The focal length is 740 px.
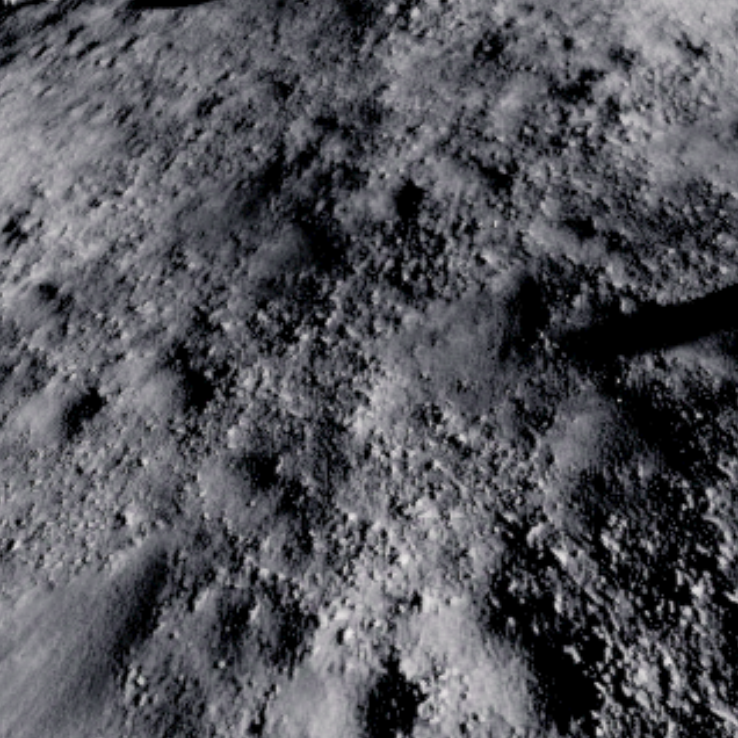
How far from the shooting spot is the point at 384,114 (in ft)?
32.8

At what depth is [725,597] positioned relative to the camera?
4473 mm

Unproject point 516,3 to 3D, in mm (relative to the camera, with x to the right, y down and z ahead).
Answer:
(2381, -5767, 11944)

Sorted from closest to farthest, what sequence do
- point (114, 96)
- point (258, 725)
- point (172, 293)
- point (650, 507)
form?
point (258, 725), point (650, 507), point (172, 293), point (114, 96)

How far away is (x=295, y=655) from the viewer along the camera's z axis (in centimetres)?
454

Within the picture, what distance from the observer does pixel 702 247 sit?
7012 mm

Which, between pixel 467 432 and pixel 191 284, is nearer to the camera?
pixel 467 432

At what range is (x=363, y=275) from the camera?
7.67 meters

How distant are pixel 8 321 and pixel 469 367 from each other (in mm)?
5072

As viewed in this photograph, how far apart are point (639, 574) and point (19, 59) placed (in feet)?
42.3

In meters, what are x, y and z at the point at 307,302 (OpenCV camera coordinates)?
(-0.59, -0.65, 7.56)

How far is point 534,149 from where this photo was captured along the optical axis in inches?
347

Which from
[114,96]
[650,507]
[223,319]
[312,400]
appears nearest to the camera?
[650,507]

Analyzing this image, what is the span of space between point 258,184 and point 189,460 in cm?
447

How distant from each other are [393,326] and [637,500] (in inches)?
112

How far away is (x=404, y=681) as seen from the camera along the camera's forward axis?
4.29 m

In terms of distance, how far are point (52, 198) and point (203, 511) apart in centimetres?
604

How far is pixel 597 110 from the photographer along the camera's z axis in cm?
925

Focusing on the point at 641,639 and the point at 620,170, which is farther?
the point at 620,170

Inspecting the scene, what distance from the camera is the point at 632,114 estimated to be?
908 cm

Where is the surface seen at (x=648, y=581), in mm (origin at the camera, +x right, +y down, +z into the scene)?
(1822, 1382, 4627)

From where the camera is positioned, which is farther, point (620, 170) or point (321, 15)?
point (321, 15)

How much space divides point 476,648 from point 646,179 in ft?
18.8
